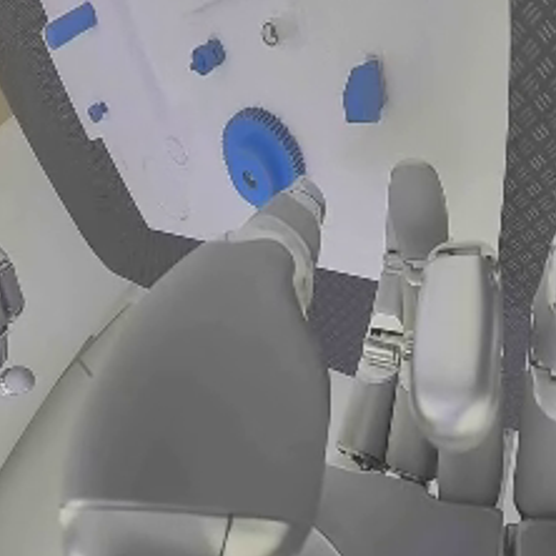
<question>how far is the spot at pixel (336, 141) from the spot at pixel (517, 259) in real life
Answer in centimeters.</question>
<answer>Close to 11.4 cm.</answer>
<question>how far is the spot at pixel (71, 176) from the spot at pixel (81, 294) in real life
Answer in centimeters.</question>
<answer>Close to 88.5 cm.</answer>
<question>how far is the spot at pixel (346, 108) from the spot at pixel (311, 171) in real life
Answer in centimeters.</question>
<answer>Close to 6.6 cm.</answer>
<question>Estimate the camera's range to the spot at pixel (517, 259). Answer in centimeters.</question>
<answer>It's roughly 15.6 cm from the lens.</answer>
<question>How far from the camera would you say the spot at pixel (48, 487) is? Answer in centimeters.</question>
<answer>Depth: 108.6 cm.</answer>
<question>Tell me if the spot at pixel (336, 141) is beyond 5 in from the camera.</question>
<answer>Yes</answer>
